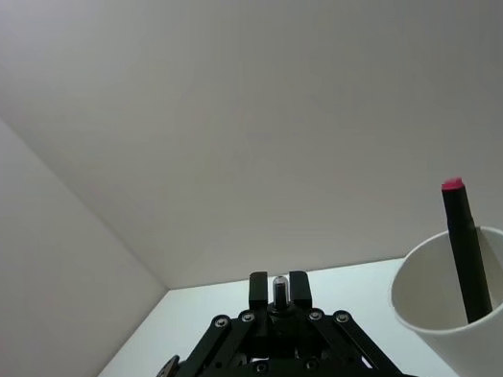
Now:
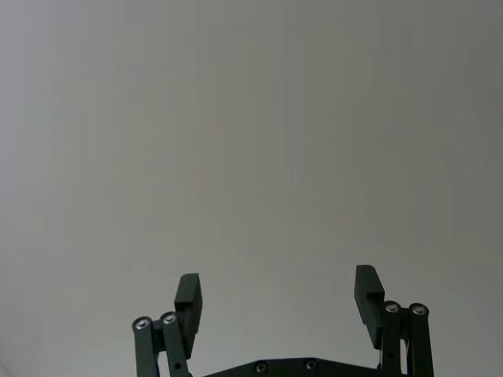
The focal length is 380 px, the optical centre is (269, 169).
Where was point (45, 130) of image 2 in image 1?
[175, 37]
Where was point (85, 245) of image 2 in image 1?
[214, 135]
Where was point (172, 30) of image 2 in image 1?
out of view
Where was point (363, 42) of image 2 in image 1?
out of view
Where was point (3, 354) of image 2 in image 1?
[147, 257]
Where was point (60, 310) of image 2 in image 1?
[194, 203]
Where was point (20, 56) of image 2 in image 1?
out of view
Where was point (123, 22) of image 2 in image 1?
out of view
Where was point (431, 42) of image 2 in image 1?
out of view
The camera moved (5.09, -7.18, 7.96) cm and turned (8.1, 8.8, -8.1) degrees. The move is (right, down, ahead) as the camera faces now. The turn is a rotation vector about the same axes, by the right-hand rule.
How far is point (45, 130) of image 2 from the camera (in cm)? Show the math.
In image 1: (175, 37)
Lens distortion: small
With the camera's turn undone = (175, 37) rotated by (-8.1, -8.8, 8.1) degrees = (132, 74)
Disparity in x = 132 − 45 = 87 px
Pixels from centre = 132 − 269 = -137 px
Depth = (focal length × move right − pixels from centre × move ahead) / disparity = (380 × 5.09 − (-137) × 7.96) / 87 = (1934.2 − (-1090.52)) / 87 = 3024.72 / 87 = 34.8 cm
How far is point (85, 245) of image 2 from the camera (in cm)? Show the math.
In image 1: (214, 135)
Lens distortion: small
With the camera's turn undone = (214, 135) rotated by (-8.1, -8.8, 8.1) degrees = (155, 177)
Disparity in x = 155 − 85 = 70 px
Pixels from centre = 155 − 269 = -114 px
Depth = (focal length × move right − pixels from centre × move ahead) / disparity = (380 × 5.09 − (-114) × 7.96) / 70 = (1934.2 − (-907.44)) / 70 = 2841.64 / 70 = 40.6 cm
